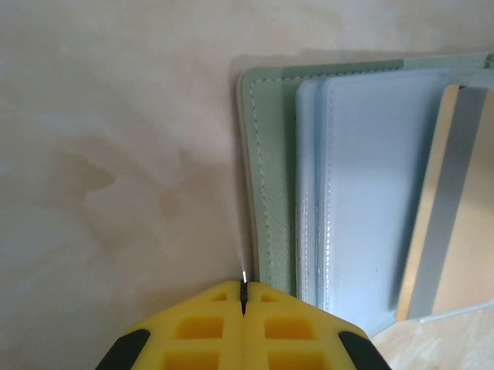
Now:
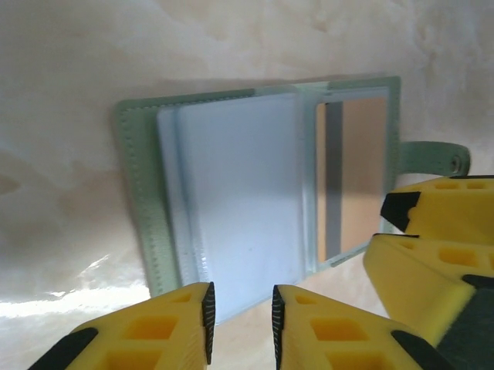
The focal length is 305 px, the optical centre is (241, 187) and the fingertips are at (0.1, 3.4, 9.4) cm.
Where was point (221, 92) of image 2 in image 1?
[363, 62]
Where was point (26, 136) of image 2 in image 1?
[127, 114]
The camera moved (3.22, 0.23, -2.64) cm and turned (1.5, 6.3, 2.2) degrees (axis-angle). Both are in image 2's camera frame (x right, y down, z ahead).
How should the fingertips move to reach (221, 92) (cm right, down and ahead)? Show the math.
Same point in image 1: (363, 62)
Lens distortion: small
Corrected for the turn = (363, 62) rotated by (-1.5, -6.3, -2.2) degrees = (320, 72)
Parallax in x = 320 - 221 = 99 px
Pixels from centre = 320 - 241 = 79 px
Depth = (focal length · move right - pixels from centre · move ahead) / parallax = (305 · 3.22 - 79 · (-2.64)) / 99 = (982.1 - (-208.56)) / 99 = 1190.66 / 99 = 12.0 cm
Right of the camera = (x - centre x) · depth / focal length = (221 - 241) · 12.0 / 305 = -0.8 cm
Down from the camera = (y - centre y) · depth / focal length = (92 - 187) · 12.0 / 305 = -3.7 cm
From the fingertips = (right, down, depth) - fingertips = (-0.8, -3.7, 12.0) - (0.1, 3.4, 9.4) = (-0.9, -7.1, 2.6) cm
Between the fingers? no
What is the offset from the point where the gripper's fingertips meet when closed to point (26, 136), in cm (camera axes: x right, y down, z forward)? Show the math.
Same point in image 1: (127, 114)
Lens distortion: small
Corrected for the turn = (127, 114) rotated by (-1.5, -6.3, -2.2) degrees = (85, 124)
Parallax in x = 85 - 26 = 59 px
Pixels from centre = 85 - 241 = -156 px
Depth = (focal length · move right - pixels from centre · move ahead) / parallax = (305 · 3.22 - (-156) · (-2.64)) / 59 = (982.1 - 411.84) / 59 = 570.26 / 59 = 9.7 cm
Right of the camera = (x - centre x) · depth / focal length = (26 - 241) · 9.7 / 305 = -6.8 cm
Down from the camera = (y - centre y) · depth / focal length = (136 - 187) · 9.7 / 305 = -1.6 cm
From the fingertips = (right, down, depth) - fingertips = (-6.8, -1.6, 9.7) - (0.1, 3.4, 9.4) = (-6.9, -5.0, 0.3) cm
Between the fingers? no
